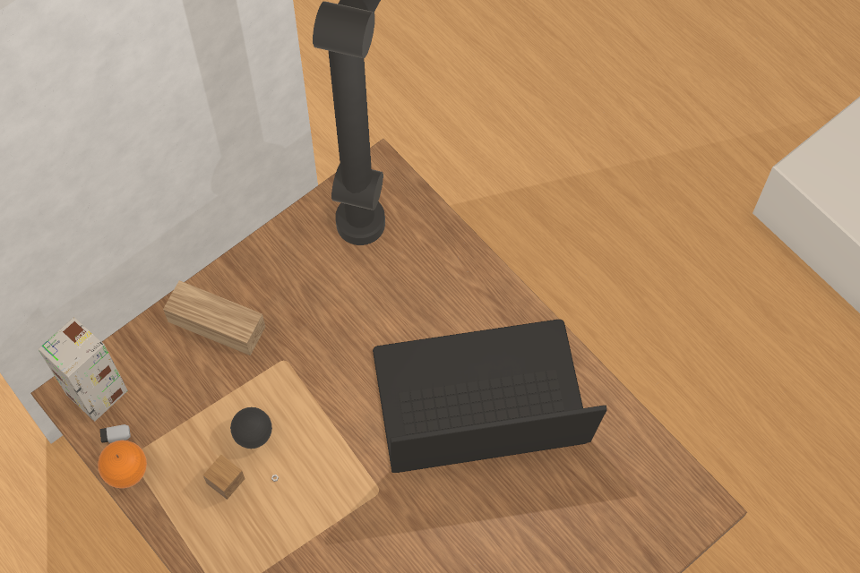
Query: What distance separates pixel (205, 296) from the camera?
1) 1.11 meters
2) 2.41 meters
Result: 2) 2.41 meters
Query: I want to know how far the ball @ (251, 427) is from the camera.
1) 2.30 meters
2) 3.64 meters
Result: 1) 2.30 meters
Query: Roughly how far is pixel (412, 388) from the ball @ (251, 427) in the actual scene?
1) 0.28 meters
2) 0.44 meters
Result: 1) 0.28 meters
Query: Estimate how far from the lens the cube @ (224, 476) is.
1) 2.29 meters
2) 9.02 meters
3) 4.54 meters
Result: 1) 2.29 meters
Query: The block @ (214, 318) to the cube @ (224, 476), how far?
1) 0.27 meters
2) 0.41 meters
Result: 1) 0.27 meters
Query: camera to the block @ (214, 318) distance pls
1) 2.40 meters
2) 1.49 meters
3) 3.84 meters
Result: 1) 2.40 meters
